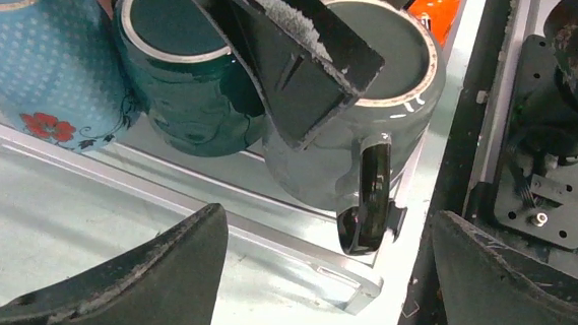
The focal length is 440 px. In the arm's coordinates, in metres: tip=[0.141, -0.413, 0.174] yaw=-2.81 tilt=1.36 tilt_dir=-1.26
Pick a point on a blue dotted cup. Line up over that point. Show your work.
Blue dotted cup: pixel (20, 47)
Where the gripper would land: (304, 307)
Offset right in the picture ≈ -0.142 m
Offset up in the picture ≈ 0.093 m
Picture right, in the arm's axes = (cos(yaw), sin(yaw)) = (cos(-2.81), sin(-2.81)) = (-0.946, -0.326)
Picture up, in the arm's axes = (-sin(yaw), cos(yaw)) = (0.326, -0.946)
Move = offset right × picture right + offset up × picture up = -0.142 × (-0.946, -0.326) + 0.093 × (0.326, -0.946) = (0.165, -0.042) m
Goal = tip + move = (0.141, -0.413) + (0.165, -0.042) = (0.306, -0.455) m
Length of the move = √(0.165² + (-0.042)²) = 0.170 m
Lined up before moving (within 0.02 m)? 0.170 ≥ 0.02, so no
